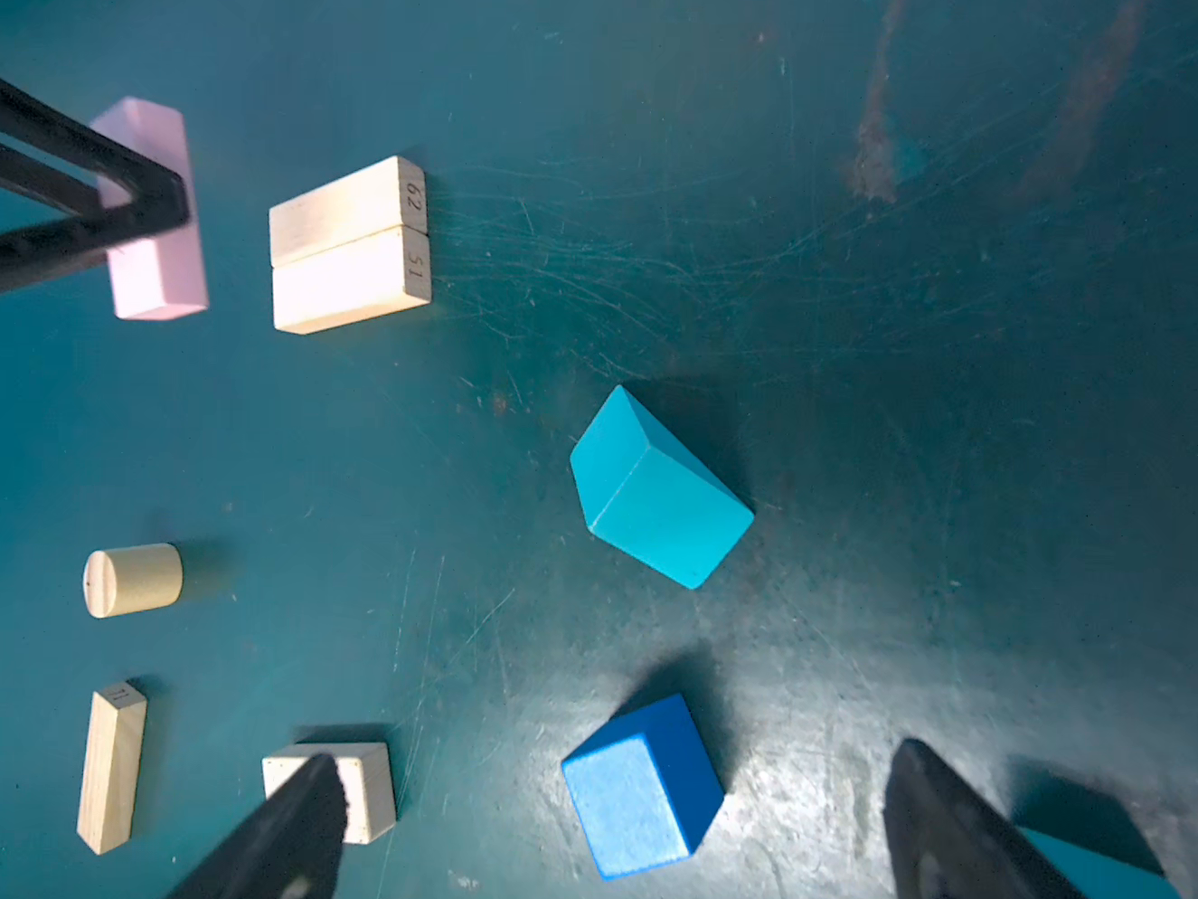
Determine the physical width of the tan cylinder.
A) 48 millimeters B) 29 millimeters C) 130 millimeters D) 79 millimeters
B) 29 millimeters
Out of the blue cube at (644,785) and the pink bar, which is closer in?
A) the blue cube B) the pink bar
A) the blue cube
